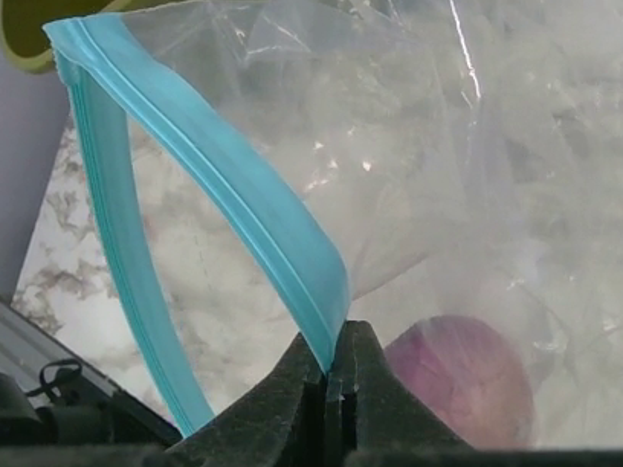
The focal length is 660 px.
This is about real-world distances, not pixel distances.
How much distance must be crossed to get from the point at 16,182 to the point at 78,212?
0.127m

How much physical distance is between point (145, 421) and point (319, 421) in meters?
0.558

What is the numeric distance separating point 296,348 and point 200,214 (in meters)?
0.498

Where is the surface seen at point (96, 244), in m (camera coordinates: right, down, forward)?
(-0.220, 0.012, 0.706)

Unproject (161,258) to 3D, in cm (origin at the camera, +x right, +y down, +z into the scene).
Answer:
(-13.9, 2.4, 63.4)

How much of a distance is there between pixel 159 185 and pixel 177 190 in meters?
0.029

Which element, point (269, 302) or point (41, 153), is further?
point (41, 153)

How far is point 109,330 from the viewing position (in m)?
0.667

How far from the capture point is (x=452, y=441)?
0.076m

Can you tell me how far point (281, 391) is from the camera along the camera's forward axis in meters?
0.099

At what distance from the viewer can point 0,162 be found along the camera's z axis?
2.602 feet

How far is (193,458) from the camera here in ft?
0.242

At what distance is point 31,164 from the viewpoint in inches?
32.25

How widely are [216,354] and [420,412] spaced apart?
0.488m

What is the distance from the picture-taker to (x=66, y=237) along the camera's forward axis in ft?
2.443

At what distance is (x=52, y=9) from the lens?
57.5cm

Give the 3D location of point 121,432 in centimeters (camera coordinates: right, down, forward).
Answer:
(-17.2, 18.2, 61.4)

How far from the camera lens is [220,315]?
56.7 centimetres

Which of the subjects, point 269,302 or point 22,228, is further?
point 22,228

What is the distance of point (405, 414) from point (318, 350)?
3.1cm
